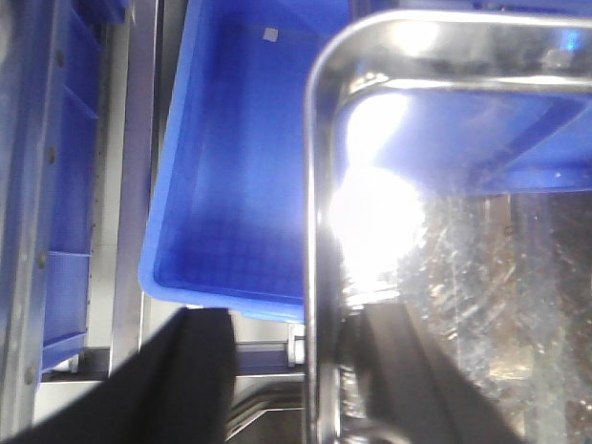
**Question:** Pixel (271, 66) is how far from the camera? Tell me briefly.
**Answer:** From the lens, pixel (271, 66) is about 76.4 cm away.

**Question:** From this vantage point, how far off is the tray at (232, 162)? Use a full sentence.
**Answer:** The camera sees the tray at (232, 162) at a depth of 71.7 cm.

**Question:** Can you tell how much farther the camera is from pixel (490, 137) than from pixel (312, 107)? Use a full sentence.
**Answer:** The depth gap between pixel (312, 107) and the farther pixel (490, 137) is 3.2 cm.

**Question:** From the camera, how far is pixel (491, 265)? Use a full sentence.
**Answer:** Relative to the camera, pixel (491, 265) sits at a depth of 16.4 cm.

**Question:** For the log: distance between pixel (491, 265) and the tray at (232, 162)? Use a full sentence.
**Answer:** A straight line from pixel (491, 265) to the tray at (232, 162) would be 58.7 cm long.

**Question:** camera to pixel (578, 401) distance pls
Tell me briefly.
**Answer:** The camera's distance to pixel (578, 401) comes out to 17.3 cm.

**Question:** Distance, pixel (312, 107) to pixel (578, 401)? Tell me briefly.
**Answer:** The estimated distance from pixel (578, 401) to pixel (312, 107) is 14.3 cm.

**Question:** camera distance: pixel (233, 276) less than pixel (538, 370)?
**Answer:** No

